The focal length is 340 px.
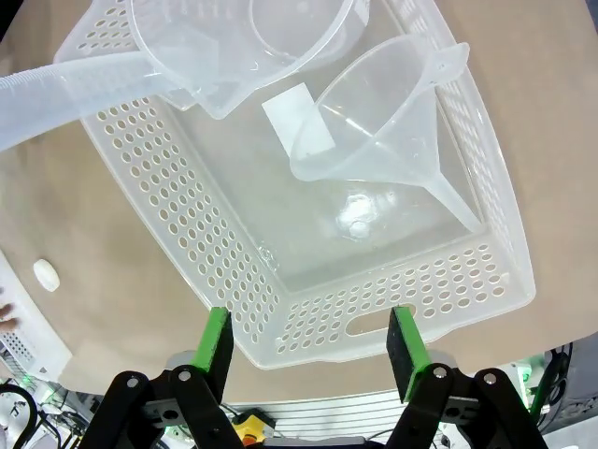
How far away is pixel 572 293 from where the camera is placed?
24.1cm

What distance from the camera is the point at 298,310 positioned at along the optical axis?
298 mm

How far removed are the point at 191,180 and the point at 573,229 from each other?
0.319 metres

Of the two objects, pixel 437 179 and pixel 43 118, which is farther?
pixel 437 179

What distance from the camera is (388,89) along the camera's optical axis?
0.213 metres

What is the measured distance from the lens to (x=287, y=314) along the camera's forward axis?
0.297 metres

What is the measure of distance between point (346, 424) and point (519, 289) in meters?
0.606

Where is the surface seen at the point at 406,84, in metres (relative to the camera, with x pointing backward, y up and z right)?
(-0.208, 0.097, 0.072)

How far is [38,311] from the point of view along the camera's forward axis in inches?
20.12

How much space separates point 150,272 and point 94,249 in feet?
0.293

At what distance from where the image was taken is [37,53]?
0.255 m

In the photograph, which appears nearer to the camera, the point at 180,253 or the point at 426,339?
the point at 426,339

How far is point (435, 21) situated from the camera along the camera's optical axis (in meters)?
0.129

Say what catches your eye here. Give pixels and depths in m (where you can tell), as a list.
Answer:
- clear jug (234, 48)
- funnel (392, 123): 0.223 m
- blank white card (297, 121): 0.239 m

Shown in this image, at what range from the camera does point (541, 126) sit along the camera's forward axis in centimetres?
19.3

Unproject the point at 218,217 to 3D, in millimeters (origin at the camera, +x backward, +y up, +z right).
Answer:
(-272, 9, -67)

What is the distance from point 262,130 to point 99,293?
0.337 m

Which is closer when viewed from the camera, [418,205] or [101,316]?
[418,205]
